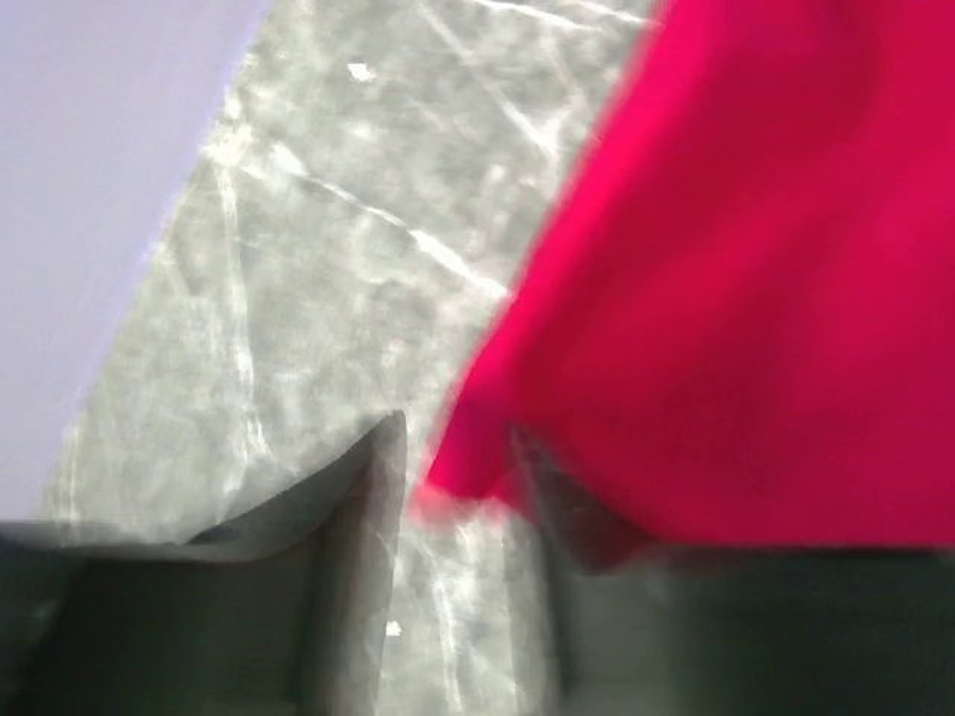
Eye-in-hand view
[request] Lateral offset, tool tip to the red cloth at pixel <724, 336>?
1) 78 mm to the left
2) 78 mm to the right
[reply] 2) 78 mm to the right
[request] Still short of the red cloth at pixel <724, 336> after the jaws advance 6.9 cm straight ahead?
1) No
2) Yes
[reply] 1) No
